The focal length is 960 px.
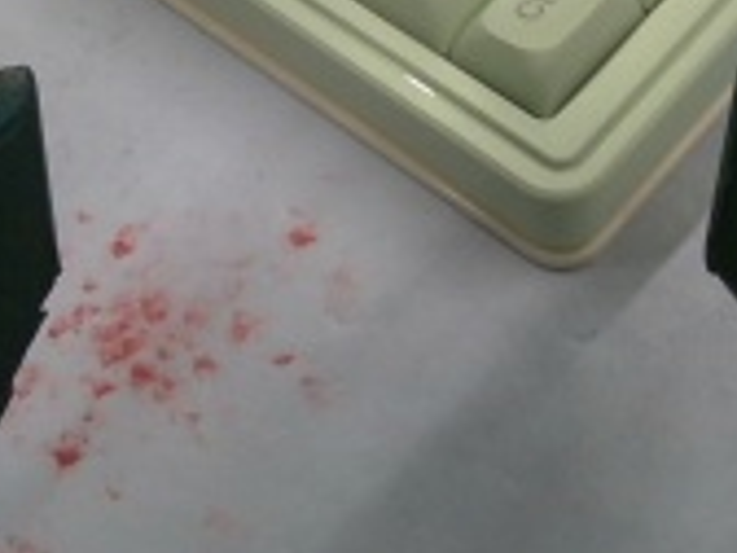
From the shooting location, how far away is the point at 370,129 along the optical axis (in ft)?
0.509

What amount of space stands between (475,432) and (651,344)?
0.028 m

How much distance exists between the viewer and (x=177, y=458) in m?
0.146

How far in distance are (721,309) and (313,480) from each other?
6.3 cm

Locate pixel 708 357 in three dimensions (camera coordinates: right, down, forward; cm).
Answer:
(4.7, 1.1, 13.5)

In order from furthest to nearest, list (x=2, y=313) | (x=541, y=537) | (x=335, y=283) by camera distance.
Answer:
1. (x=335, y=283)
2. (x=541, y=537)
3. (x=2, y=313)

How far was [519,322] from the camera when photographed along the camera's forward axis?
0.143m

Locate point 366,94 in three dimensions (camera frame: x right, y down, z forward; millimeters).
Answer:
(0, -28, 145)

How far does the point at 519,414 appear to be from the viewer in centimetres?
13.8

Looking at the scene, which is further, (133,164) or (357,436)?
(133,164)

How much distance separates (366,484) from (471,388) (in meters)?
0.020

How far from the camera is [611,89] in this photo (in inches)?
5.16

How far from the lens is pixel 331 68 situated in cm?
14.8

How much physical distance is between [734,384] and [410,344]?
0.149ft

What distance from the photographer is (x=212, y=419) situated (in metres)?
0.147

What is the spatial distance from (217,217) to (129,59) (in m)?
0.043

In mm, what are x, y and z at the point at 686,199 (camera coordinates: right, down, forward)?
(48, -12, 146)

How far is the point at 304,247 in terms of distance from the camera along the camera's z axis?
156mm

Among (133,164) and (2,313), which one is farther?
(133,164)

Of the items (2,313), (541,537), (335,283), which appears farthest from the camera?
(335,283)

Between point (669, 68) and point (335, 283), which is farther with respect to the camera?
point (335, 283)

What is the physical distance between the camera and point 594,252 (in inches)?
5.62

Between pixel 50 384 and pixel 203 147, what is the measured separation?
0.048 meters
